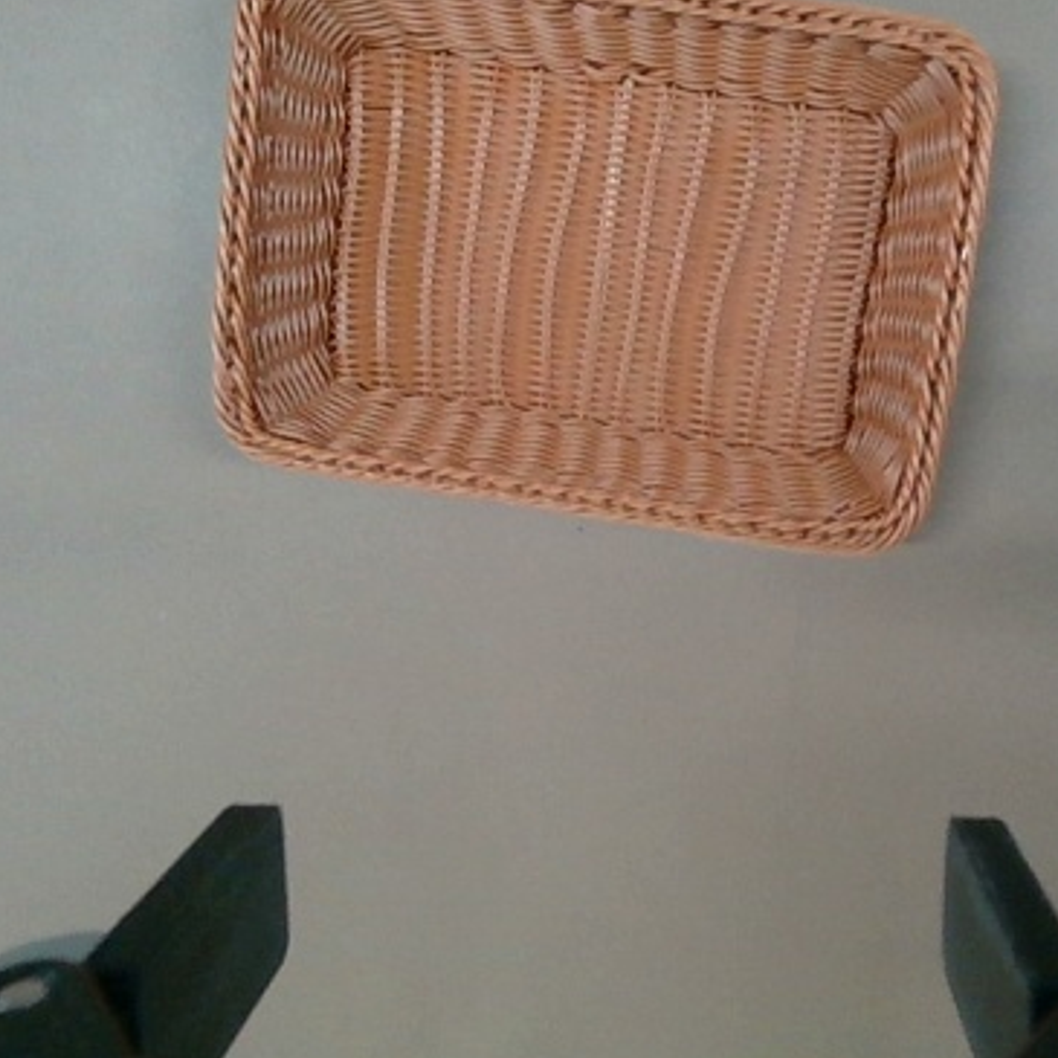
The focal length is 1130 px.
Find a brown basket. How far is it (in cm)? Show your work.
Pixel: (592, 239)
Edge pixels: (227, 183), (963, 299)
Span in the image = sqrt((963 - 227)^2 + (299 - 183)^2) = 745 px
Real span: about 34.1 cm
Depth = focal length * real span / span in the image = 1130 * 34.1 / 745 = 51.7 cm
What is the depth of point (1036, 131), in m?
0.557
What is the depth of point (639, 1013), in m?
0.636
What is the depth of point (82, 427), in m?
0.592
